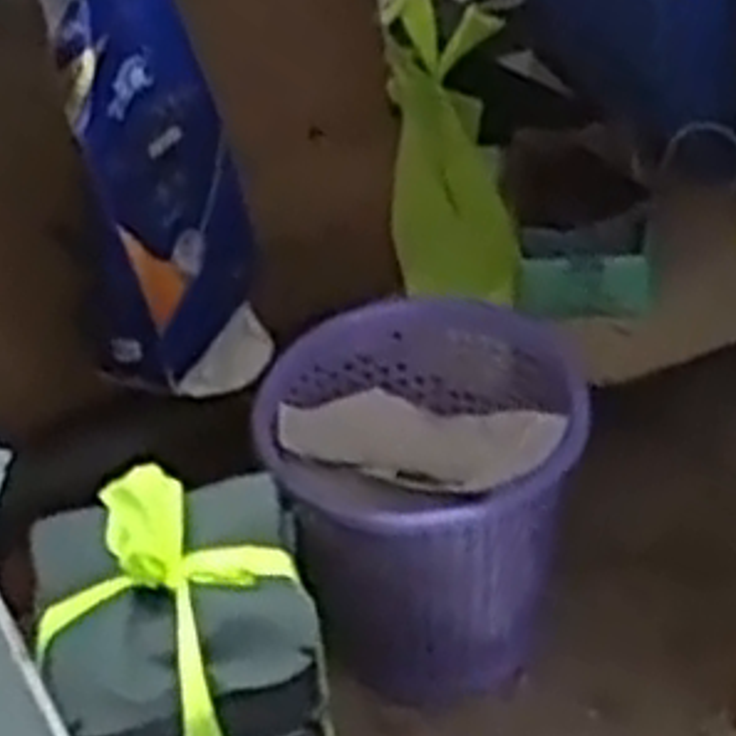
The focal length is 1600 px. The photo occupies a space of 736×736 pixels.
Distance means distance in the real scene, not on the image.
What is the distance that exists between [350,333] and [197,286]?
151mm

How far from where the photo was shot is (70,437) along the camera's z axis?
177.0cm

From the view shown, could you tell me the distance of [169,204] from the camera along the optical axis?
1.447m

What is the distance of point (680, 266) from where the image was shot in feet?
5.157

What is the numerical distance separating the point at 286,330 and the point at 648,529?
16.24 inches

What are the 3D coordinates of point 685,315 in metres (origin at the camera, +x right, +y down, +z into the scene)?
(0.320, -0.053, 1.592)

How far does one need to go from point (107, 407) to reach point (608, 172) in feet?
1.986

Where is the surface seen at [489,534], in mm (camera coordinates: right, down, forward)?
(102, 138, 1330)

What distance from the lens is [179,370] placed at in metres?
1.489

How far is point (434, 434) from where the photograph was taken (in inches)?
59.66

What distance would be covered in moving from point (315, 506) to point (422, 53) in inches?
35.75

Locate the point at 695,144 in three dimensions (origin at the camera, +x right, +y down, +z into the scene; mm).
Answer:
(359, -245, 1723)

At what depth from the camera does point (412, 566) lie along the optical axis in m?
1.334

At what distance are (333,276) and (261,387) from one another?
0.408 meters

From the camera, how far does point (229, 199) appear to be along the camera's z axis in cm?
152.5

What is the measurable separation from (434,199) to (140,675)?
3.270ft

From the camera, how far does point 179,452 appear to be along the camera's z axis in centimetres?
174.5

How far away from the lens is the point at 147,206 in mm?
1423
